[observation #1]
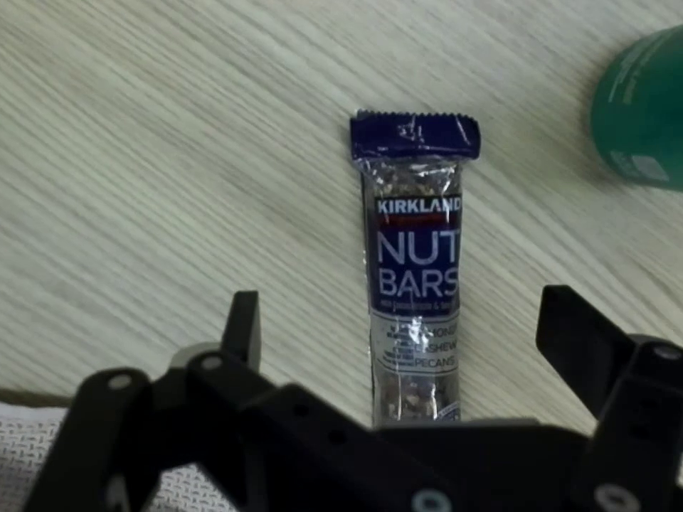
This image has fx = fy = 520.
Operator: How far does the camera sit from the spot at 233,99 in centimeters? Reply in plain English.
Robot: 19.5 centimetres or so.
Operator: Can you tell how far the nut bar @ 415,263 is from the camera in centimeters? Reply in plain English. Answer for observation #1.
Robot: Estimated at 19.0 centimetres.
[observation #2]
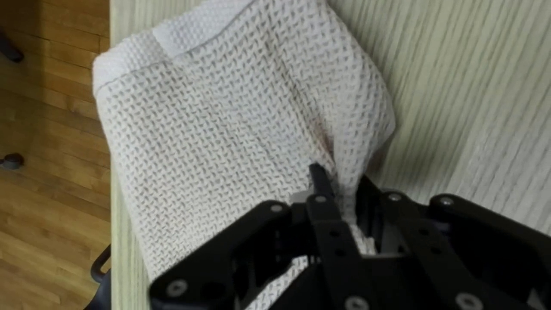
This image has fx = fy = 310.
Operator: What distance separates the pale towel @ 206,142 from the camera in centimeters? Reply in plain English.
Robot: 18.3 centimetres from the camera.
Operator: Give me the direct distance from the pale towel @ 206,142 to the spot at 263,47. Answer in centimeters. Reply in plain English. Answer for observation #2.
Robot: ~6.3 centimetres
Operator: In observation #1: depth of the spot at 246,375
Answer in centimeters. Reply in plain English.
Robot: Somewhere near 10.5 centimetres.
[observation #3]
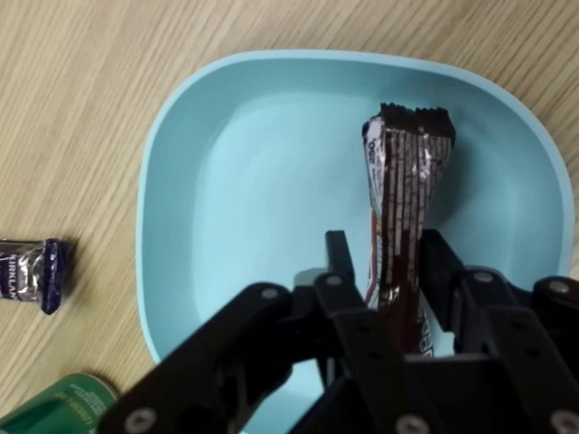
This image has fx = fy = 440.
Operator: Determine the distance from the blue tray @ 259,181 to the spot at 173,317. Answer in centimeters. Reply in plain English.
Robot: It's about 8.8 centimetres.
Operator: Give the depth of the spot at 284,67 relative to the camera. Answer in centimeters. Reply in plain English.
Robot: It's 18.6 centimetres away.
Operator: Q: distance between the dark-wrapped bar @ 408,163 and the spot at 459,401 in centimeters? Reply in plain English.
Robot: I get 8.9 centimetres.
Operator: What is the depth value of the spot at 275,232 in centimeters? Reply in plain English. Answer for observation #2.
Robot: Maybe 11.5 centimetres.
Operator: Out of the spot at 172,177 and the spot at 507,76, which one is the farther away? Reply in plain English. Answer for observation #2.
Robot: The more distant is the spot at 172,177.
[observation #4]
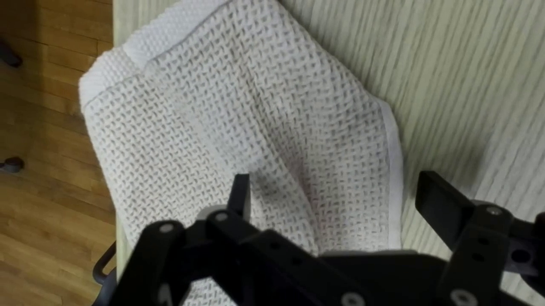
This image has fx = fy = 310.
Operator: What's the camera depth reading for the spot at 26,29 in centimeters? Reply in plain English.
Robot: It's about 110.0 centimetres away.
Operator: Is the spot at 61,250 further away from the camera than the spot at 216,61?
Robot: Yes
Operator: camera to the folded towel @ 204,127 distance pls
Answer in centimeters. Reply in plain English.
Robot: I'd estimate 16.7 centimetres.
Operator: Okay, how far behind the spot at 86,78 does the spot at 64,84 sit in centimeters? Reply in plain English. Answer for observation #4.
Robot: Looks like 94.7 centimetres.
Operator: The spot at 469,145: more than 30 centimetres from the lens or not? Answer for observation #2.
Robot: No
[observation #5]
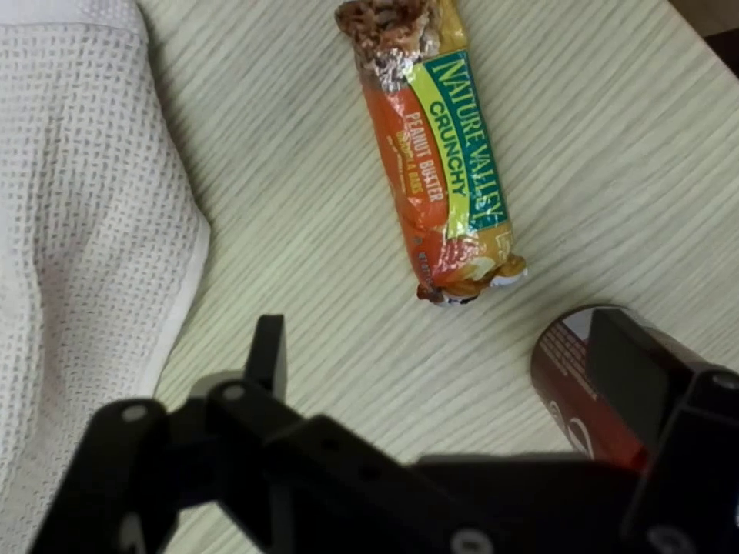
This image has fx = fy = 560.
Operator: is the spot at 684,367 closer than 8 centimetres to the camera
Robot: No
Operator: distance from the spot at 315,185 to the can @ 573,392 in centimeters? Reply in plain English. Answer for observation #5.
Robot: About 13.2 centimetres, straight-line.
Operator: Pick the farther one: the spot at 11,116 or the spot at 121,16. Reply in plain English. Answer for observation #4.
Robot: The spot at 11,116 is further.
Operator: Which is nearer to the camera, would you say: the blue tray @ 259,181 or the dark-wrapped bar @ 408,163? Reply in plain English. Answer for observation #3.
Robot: the dark-wrapped bar
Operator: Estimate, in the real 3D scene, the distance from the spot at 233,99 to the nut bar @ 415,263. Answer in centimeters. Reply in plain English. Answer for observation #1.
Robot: I get 9.2 centimetres.
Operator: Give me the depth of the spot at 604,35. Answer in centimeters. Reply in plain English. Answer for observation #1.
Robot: 19.8 centimetres or so.
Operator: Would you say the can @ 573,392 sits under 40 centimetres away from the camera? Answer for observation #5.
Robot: Yes
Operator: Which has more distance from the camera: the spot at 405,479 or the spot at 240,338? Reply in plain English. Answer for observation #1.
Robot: The spot at 240,338.
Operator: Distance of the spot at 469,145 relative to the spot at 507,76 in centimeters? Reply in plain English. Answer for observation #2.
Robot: It's about 3.5 centimetres.
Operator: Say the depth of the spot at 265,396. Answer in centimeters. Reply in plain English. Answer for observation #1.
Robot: Estimated at 9.3 centimetres.
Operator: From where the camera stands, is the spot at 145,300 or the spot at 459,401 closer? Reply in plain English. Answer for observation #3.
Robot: The closer one is the spot at 459,401.
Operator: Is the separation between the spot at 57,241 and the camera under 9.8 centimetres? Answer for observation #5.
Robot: No
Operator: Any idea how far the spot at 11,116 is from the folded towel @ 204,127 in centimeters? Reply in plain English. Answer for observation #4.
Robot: Roughly 148.7 centimetres in a straight line.
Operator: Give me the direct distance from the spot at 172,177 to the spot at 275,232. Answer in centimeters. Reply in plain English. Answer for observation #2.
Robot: I'd say 10.0 centimetres.
